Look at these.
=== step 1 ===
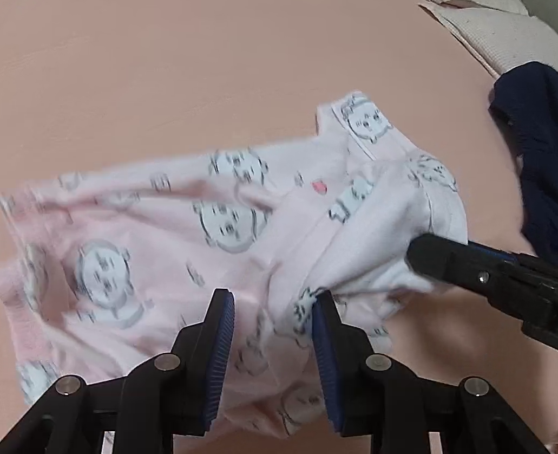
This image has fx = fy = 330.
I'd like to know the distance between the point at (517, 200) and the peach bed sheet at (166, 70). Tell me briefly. That's roughly 356mm.
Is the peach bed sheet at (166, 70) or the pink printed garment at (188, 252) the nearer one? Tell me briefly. It's the pink printed garment.
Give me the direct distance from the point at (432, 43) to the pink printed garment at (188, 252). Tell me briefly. My estimate is 427mm.
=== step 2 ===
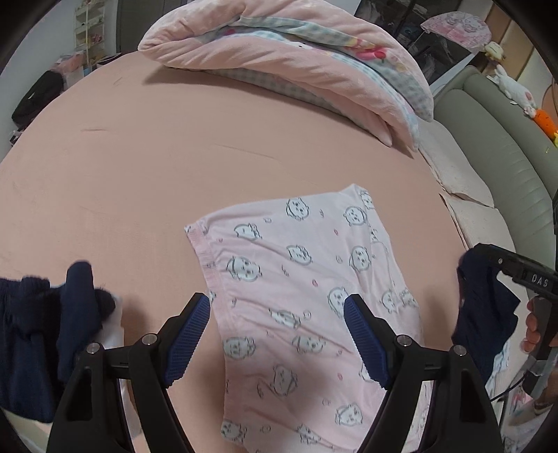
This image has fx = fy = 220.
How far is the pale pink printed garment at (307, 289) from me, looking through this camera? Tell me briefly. About 266mm from the camera.
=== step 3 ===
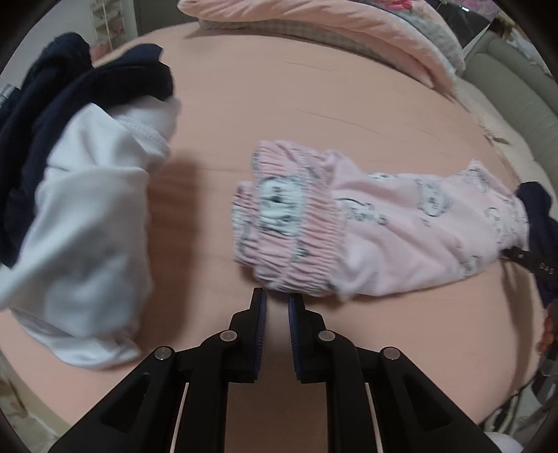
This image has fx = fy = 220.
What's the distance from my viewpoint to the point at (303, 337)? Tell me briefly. 84mm from the camera.
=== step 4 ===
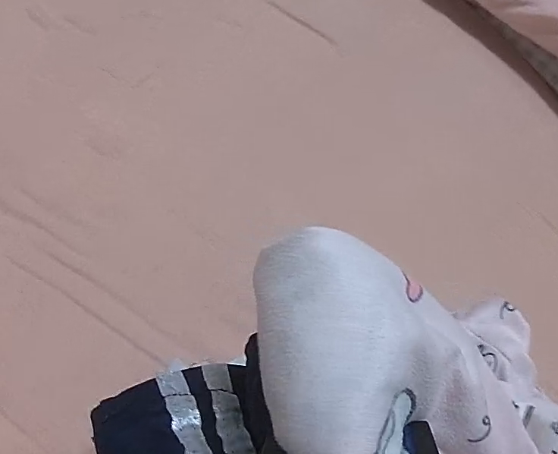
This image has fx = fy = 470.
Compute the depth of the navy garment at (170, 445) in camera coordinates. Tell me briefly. Approximately 129mm.
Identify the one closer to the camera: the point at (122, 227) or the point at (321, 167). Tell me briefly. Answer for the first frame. The point at (122, 227) is nearer.
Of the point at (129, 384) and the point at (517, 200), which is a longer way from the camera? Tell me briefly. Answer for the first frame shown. The point at (517, 200) lies farther out.
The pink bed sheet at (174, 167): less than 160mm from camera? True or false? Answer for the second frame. false
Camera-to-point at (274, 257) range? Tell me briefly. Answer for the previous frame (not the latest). The camera is 110mm from the point at (274, 257).
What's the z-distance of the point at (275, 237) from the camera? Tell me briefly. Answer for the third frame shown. I'd say 111mm.
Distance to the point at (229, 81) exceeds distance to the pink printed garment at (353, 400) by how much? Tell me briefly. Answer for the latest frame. Something like 314mm.
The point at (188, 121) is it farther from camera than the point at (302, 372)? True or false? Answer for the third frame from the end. true
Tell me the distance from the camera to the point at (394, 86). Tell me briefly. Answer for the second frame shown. The point at (394, 86) sits about 461mm away.
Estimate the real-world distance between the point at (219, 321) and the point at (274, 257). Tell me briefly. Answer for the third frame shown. About 59mm.
